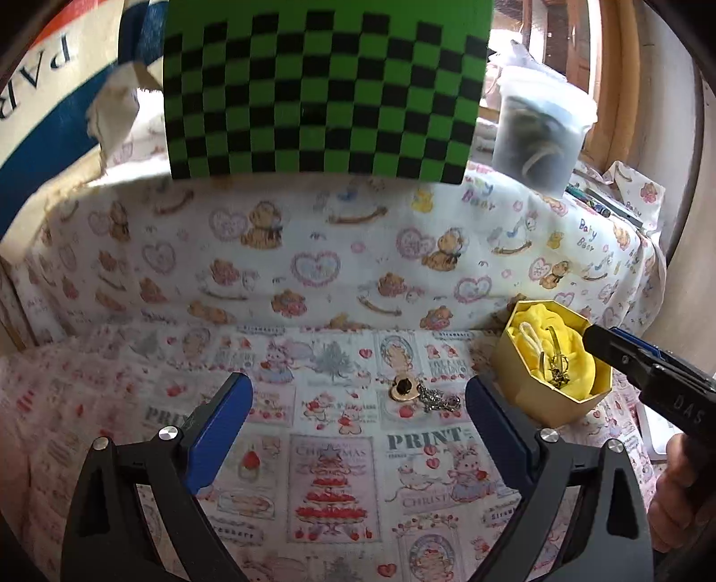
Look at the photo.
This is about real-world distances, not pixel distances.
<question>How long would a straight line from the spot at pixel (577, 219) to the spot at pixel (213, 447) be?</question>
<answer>28.7 centimeters</answer>
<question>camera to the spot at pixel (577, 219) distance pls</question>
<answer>17.6 centimeters</answer>
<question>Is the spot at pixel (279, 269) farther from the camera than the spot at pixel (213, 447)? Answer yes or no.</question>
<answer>Yes</answer>
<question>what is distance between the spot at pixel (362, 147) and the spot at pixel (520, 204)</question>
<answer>12.9 centimeters</answer>
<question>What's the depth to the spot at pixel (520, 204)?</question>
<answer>17.3 centimeters</answer>
